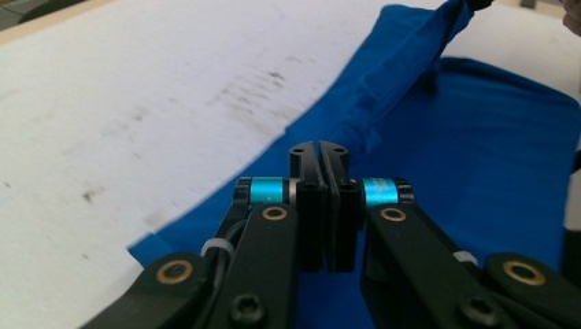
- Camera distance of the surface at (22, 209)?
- 190 mm.
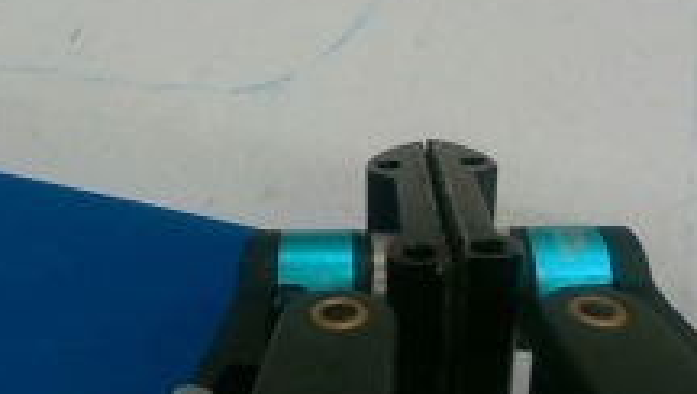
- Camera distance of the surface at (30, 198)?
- 152 mm.
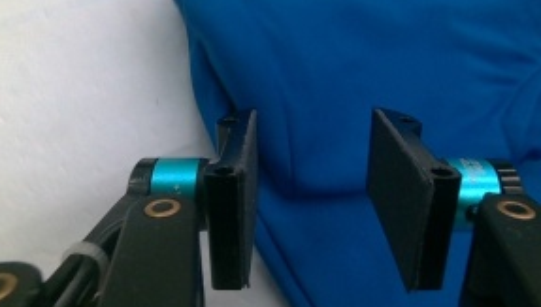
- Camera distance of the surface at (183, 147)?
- 131 mm.
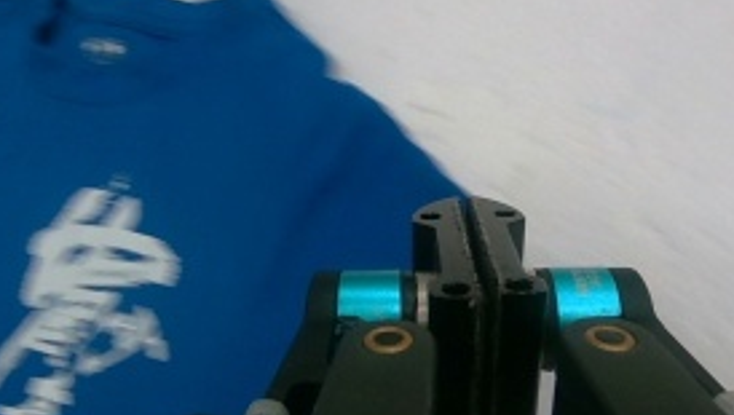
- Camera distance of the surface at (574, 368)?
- 66 mm.
